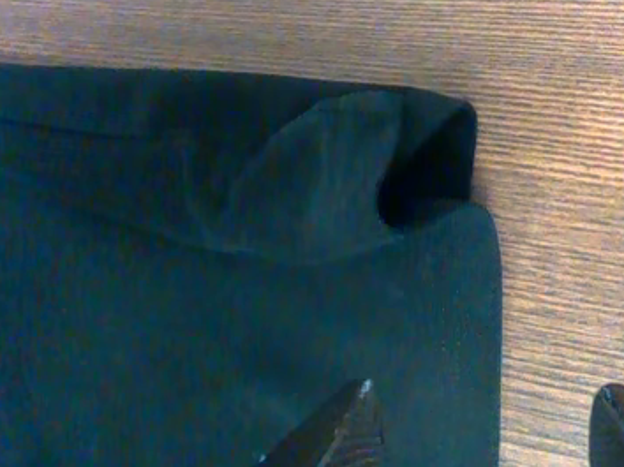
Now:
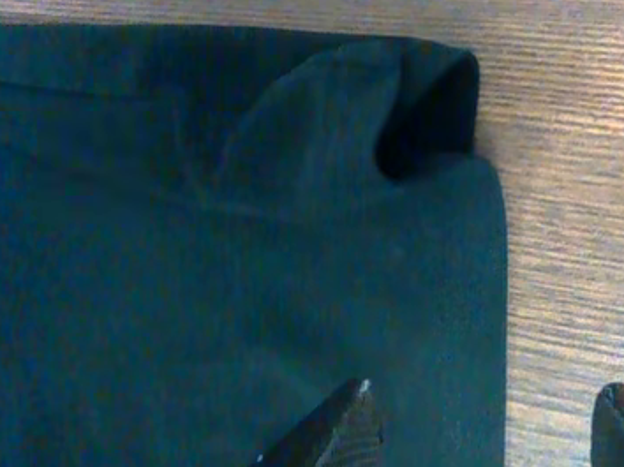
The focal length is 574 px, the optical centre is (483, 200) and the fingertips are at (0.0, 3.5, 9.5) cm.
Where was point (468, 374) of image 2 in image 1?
[462, 415]
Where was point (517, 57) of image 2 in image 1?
[513, 107]
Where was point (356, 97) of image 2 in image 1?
[360, 144]
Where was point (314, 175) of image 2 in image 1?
[317, 219]
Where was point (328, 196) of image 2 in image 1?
[330, 239]
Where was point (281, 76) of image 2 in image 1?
[288, 122]
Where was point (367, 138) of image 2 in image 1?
[369, 183]
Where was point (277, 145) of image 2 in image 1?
[280, 188]
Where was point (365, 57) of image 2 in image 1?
[368, 105]
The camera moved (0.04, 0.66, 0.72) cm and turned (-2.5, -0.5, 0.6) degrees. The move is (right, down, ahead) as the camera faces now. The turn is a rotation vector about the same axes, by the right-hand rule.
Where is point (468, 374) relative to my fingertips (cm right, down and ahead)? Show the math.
Same point in image 1: (462, 415)
Lens distortion: small
Without the rotation = (462, 415) rotated by (2.5, 0.5, -0.6) degrees = (469, 387)
Shift in y = 387 - 374 = 13 px
Pixels from centre = 387 - 200 = 187 px
Depth = (focal length · move down - pixels from centre · move ahead) / shift = (574 · 0.66 - 187 · 0.72) / 13 = (378.84 - 134.64) / 13 = 244.2 / 13 = 18.8 cm
Right of the camera = (x - centre x) · depth / focal length = (468 - 483) · 18.8 / 574 = -0.5 cm
Down from the camera = (y - centre y) · depth / focal length = (374 - 200) · 18.8 / 574 = 5.7 cm
Offset = (right, down, depth) - fingertips = (-0.5, 5.7, 18.8) - (0.0, 3.5, 9.5) = (-0.5, 2.2, 9.3) cm
Would closing now pinch that exact spot? no
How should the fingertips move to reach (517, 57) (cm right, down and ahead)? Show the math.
Same point in image 1: (513, 107)
Lens distortion: small
Without the rotation = (513, 107) rotated by (2.5, 0.5, -0.6) degrees = (517, 81)
Shift in y = 81 - 57 = 24 px
Pixels from centre = 81 - 200 = -119 px
Depth = (focal length · move down - pixels from centre · move ahead) / shift = (574 · 0.66 - (-119) · 0.72) / 24 = (378.84 - (-85.68)) / 24 = 464.52 / 24 = 19.4 cm
Right of the camera = (x - centre x) · depth / focal length = (517 - 483) · 19.4 / 574 = 1.1 cm
Down from the camera = (y - centre y) · depth / focal length = (57 - 200) · 19.4 / 574 = -4.8 cm
Offset = (right, down, depth) - fingertips = (1.1, -4.8, 19.4) - (0.0, 3.5, 9.5) = (1.1, -8.3, 9.9) cm
Would closing now pinch that exact spot? no
